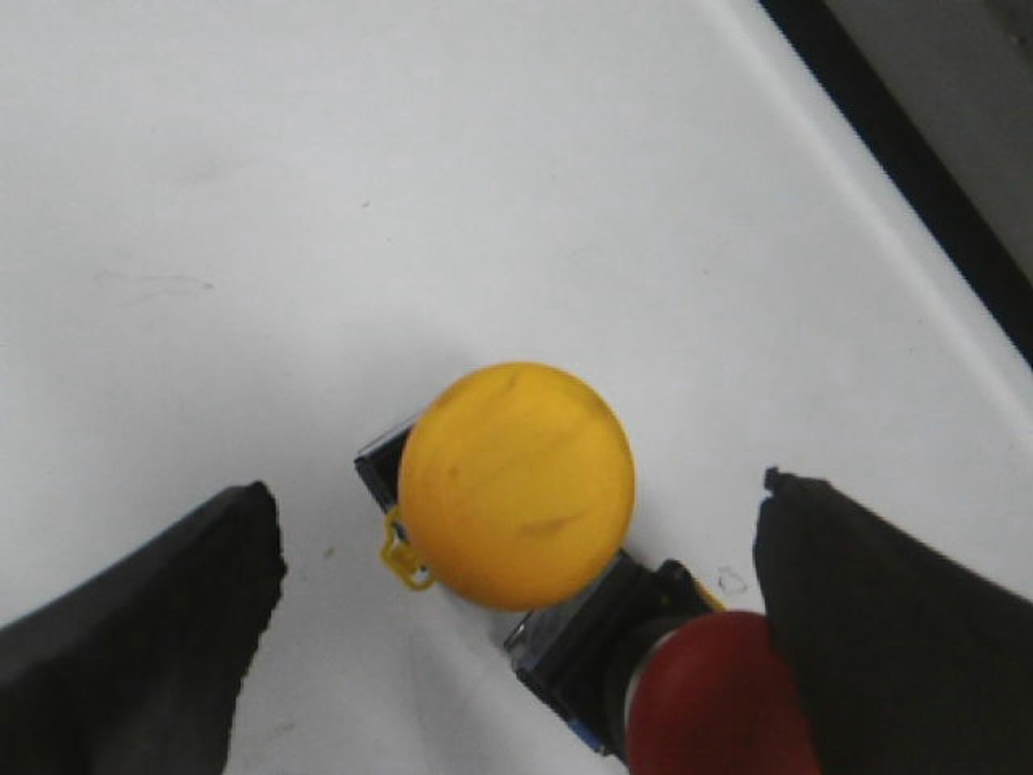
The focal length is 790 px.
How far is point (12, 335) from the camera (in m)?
0.176
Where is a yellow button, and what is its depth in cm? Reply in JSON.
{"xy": [518, 469], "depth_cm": 12.6}
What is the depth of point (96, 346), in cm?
18.1
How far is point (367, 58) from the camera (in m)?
0.205
